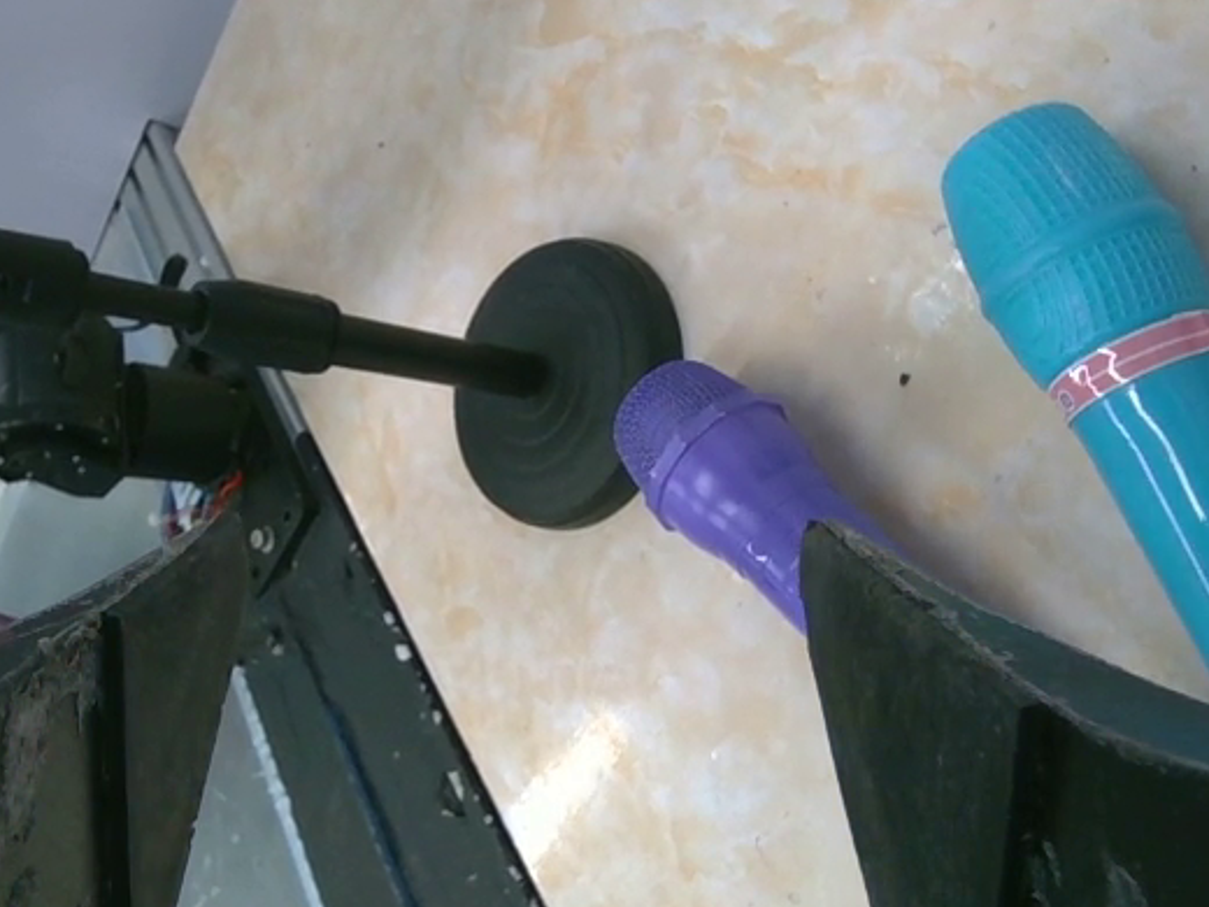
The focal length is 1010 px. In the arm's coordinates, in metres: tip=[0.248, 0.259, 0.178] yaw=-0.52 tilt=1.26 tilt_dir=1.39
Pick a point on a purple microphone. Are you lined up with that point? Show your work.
Purple microphone: pixel (717, 456)
Spot straight below the gripper: (988, 590)
Offset right in the image ≈ -0.053 m
Offset up in the image ≈ 0.036 m
Image right, in the arm's axes = (cos(yaw), sin(yaw)) = (cos(-0.52), sin(-0.52)) = (0.868, -0.497)
Image up, in the arm's axes = (-sin(yaw), cos(yaw)) = (0.497, 0.868)
Move = offset right * image right + offset up * image up = -0.053 * (0.868, -0.497) + 0.036 * (0.497, 0.868) = (-0.028, 0.058) m
New position = tip + move = (0.248, 0.259) + (-0.028, 0.058) = (0.220, 0.317) m
Length of the move = sqrt((-0.028)^2 + 0.058^2) = 0.064 m
Lined up (within 0.02 m)? 0.064 >= 0.02, so no
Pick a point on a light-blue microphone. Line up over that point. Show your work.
Light-blue microphone: pixel (1086, 266)
Spot straight below the gripper: (988, 590)
Offset right in the image ≈ 0.047 m
Offset up in the image ≈ 0.064 m
Image right, in the arm's axes = (cos(yaw), sin(yaw)) = (cos(-0.52), sin(-0.52)) = (0.868, -0.497)
Image up, in the arm's axes = (-sin(yaw), cos(yaw)) = (0.497, 0.868)
Move = offset right * image right + offset up * image up = 0.047 * (0.868, -0.497) + 0.064 * (0.497, 0.868) = (0.073, 0.032) m
New position = tip + move = (0.248, 0.259) + (0.073, 0.032) = (0.321, 0.291) m
Length of the move = sqrt(0.073^2 + 0.032^2) = 0.080 m
Lined up before moving (within 0.02 m)? 0.080 >= 0.02, so no
